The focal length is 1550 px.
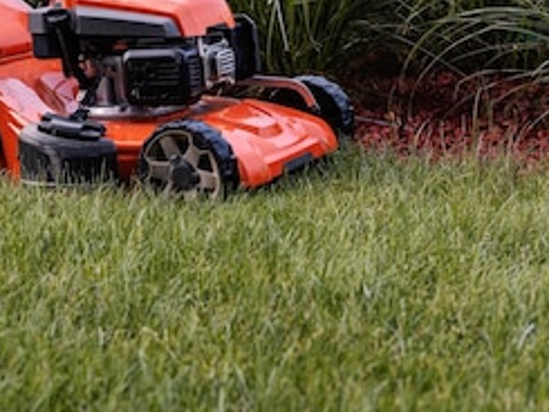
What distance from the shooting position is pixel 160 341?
209cm

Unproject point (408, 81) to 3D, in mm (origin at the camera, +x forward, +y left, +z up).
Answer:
(3967, -344, 318)

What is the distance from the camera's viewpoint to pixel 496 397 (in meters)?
1.87

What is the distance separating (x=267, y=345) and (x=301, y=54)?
6.05 feet

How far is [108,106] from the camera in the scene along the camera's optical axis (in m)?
3.17

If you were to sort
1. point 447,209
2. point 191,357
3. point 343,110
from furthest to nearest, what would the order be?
point 343,110
point 447,209
point 191,357

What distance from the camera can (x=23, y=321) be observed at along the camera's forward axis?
2193 millimetres

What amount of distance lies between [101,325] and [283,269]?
347mm

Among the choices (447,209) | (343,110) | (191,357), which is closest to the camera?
(191,357)

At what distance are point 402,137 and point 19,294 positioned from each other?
149cm

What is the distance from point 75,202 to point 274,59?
114 centimetres

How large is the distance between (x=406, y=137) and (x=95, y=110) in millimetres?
799

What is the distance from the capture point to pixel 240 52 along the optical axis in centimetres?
322

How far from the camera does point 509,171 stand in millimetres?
3161

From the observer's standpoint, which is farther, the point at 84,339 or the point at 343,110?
the point at 343,110

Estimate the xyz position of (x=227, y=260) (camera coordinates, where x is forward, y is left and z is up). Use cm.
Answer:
(247, 7, -9)

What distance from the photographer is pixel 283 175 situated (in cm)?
312

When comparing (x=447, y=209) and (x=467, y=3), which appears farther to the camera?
(x=467, y=3)

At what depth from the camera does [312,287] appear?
91.1 inches

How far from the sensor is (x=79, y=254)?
2.52 metres

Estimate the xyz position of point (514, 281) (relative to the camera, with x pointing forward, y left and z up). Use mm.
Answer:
(2295, -352, -110)

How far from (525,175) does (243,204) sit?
0.64 meters

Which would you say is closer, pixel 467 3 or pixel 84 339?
pixel 84 339
